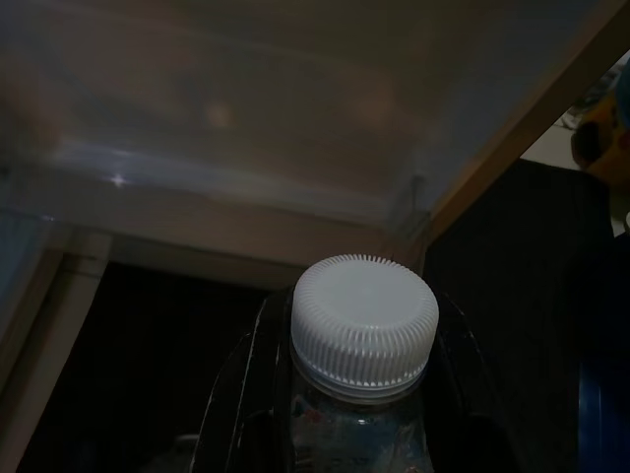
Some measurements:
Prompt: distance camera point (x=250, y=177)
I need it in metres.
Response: Approximately 0.321 m

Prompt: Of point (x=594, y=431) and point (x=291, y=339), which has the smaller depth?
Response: Point (x=291, y=339)

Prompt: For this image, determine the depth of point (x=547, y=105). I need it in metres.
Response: Approximately 0.187 m

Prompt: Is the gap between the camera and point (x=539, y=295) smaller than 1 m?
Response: Yes

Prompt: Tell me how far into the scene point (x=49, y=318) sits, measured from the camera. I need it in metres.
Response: Approximately 0.455 m

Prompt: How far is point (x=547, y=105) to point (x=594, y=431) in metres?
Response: Approximately 0.479 m

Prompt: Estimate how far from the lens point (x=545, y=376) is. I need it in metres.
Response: Approximately 0.501 m

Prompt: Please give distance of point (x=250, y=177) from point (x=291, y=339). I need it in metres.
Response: Approximately 0.257 m

